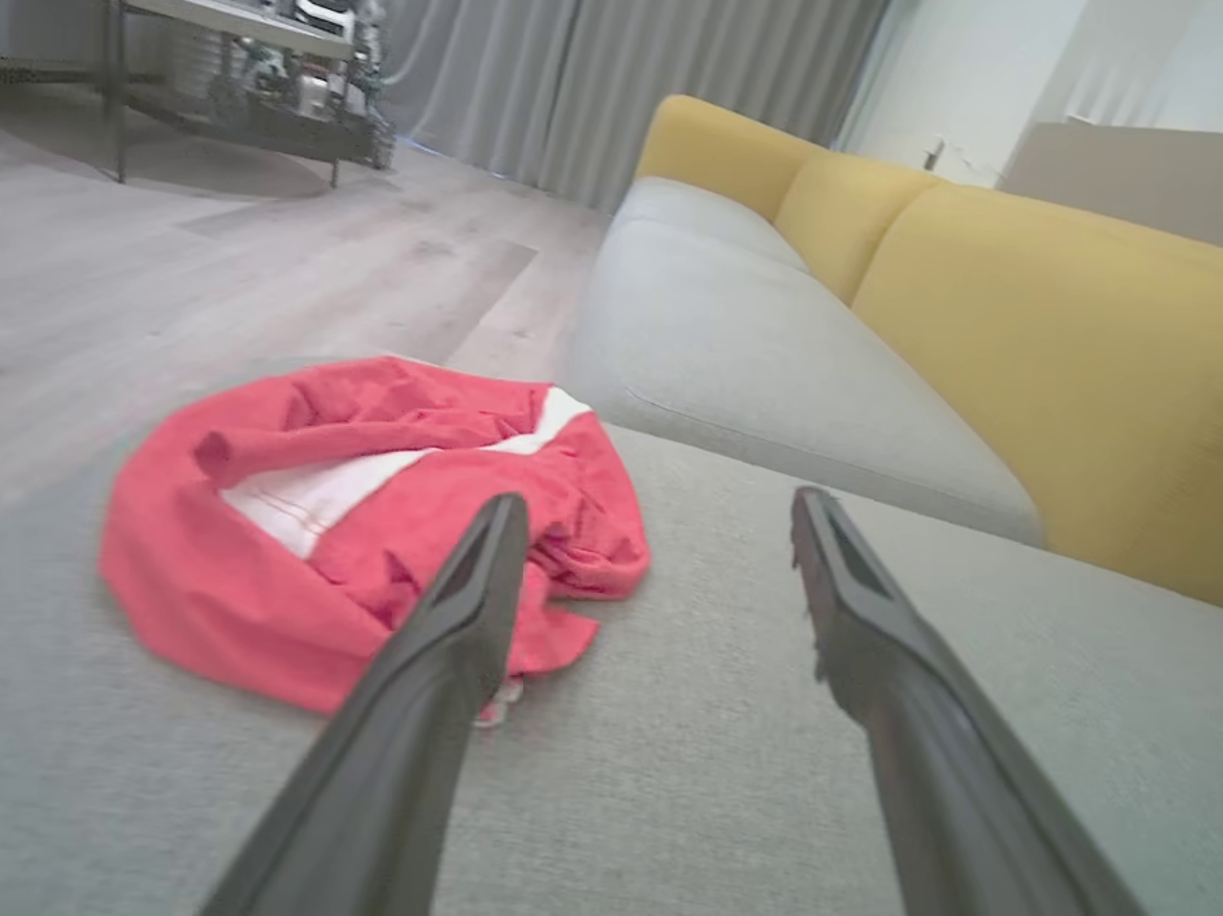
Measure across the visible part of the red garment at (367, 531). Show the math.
Real span: about 23.2 cm
Edges: (107, 580), (628, 482)
Span in the image = sqrt((628 - 107)^2 + (580 - 482)^2) = 530 px
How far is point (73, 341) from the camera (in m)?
0.997
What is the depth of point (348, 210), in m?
2.073
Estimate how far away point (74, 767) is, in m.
0.189
